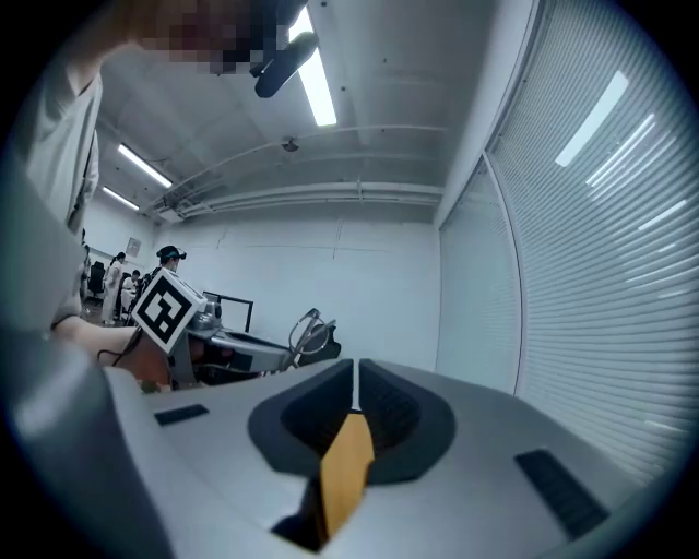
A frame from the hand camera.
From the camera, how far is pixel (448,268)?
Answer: 1.51 meters
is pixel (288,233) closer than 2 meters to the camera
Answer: no
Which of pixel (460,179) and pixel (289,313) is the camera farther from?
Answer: pixel (289,313)
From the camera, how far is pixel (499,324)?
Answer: 0.68 meters
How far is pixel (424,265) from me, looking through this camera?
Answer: 1.99 meters
